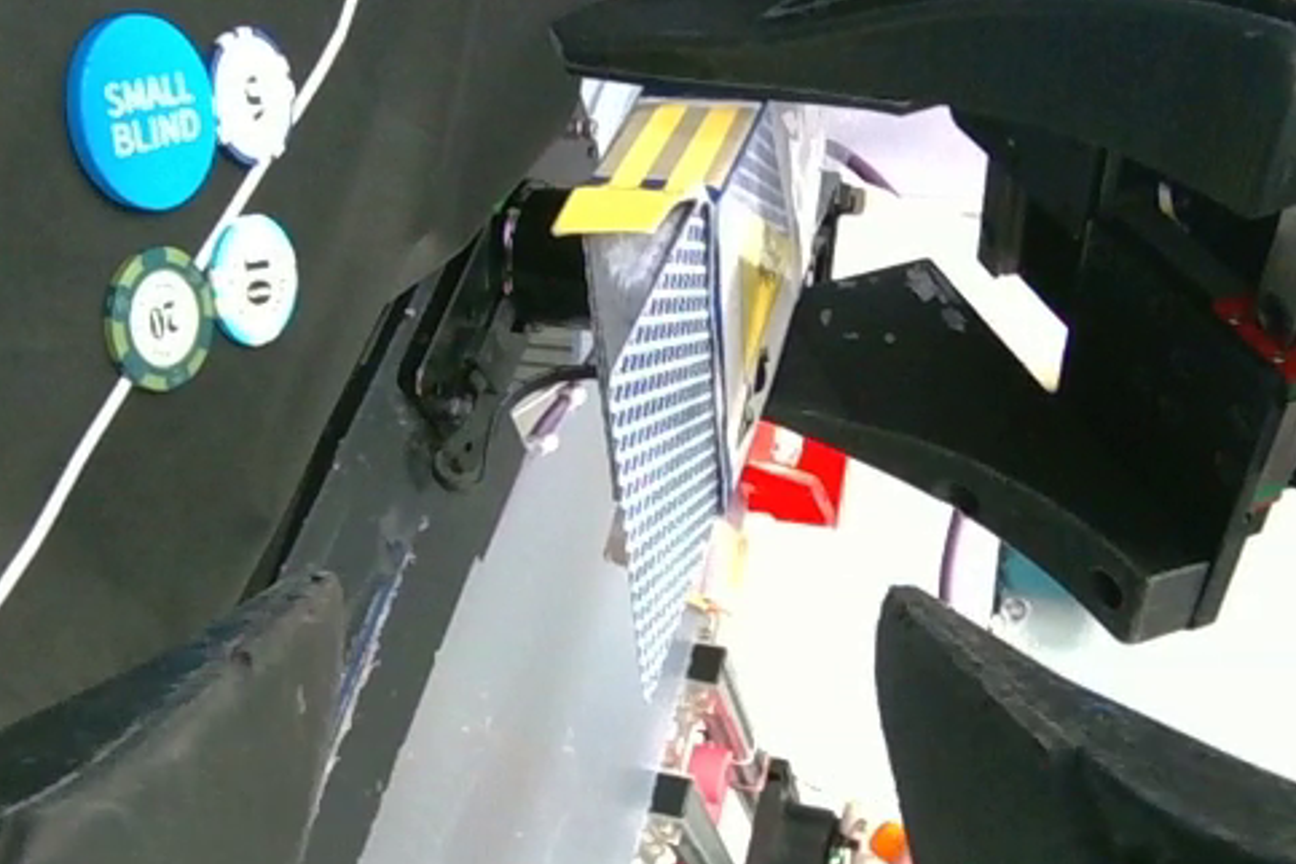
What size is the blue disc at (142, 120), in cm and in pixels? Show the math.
Real span ≈ 5.0 cm
Endpoints: (142, 14), (142, 210)
Span in pixels = 210 − 14 = 196 px
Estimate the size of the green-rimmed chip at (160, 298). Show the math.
Real span ≈ 4.0 cm
Endpoints: (160, 248), (160, 390)
Span in pixels = 390 − 248 = 142 px
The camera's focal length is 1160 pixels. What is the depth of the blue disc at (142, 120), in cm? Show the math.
Distance = focal length × real span ÷ span in pixels = 1160 × 5.0 ÷ 196 = 29.6 cm
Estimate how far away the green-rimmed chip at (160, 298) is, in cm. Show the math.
Distance = focal length × real span ÷ span in pixels = 1160 × 4.0 ÷ 142 = 32.7 cm
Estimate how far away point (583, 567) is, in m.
0.666
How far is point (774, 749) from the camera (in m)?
1.137
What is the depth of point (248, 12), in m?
0.345
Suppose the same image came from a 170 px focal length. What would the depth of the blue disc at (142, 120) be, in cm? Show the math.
Distance = focal length × real span ÷ span in pixels = 170 × 5.0 ÷ 196 = 4.3 cm
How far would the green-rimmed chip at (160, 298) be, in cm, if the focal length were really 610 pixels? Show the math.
Distance = focal length × real span ÷ span in pixels = 610 × 4.0 ÷ 142 = 17.2 cm
